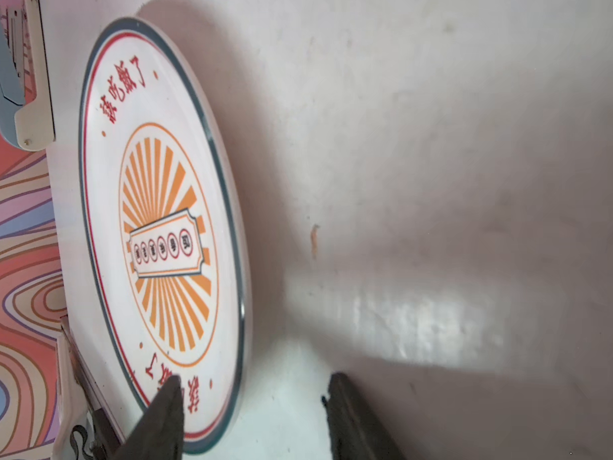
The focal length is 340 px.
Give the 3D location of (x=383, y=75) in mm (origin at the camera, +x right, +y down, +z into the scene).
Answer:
(16, -31, 73)

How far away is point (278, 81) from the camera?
9.2cm

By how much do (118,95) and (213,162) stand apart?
0.101 m

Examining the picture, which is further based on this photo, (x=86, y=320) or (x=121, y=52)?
(x=86, y=320)

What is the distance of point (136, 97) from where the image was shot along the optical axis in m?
0.140

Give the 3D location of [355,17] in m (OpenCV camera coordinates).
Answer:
(0.010, -0.044, 0.074)

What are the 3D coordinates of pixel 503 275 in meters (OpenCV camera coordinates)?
(0.034, 0.007, 0.068)

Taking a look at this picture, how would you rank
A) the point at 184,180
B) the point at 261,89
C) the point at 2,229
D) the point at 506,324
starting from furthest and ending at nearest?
the point at 2,229, the point at 184,180, the point at 261,89, the point at 506,324

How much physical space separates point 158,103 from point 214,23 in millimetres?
40

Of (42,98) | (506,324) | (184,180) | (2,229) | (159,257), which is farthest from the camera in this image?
(2,229)

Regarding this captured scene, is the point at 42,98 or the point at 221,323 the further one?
the point at 42,98

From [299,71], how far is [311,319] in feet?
0.217

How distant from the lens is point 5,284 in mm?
419

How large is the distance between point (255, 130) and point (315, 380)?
7.4 centimetres

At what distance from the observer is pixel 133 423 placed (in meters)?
0.269

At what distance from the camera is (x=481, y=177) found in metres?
0.067

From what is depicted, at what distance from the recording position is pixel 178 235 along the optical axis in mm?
138

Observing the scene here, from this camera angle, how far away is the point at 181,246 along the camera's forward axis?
13.7 centimetres

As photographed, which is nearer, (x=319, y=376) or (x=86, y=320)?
(x=319, y=376)

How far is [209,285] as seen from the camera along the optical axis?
0.120 m

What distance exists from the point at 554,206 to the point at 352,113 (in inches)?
1.59

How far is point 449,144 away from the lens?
69 mm

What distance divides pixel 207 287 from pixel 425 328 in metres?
0.074
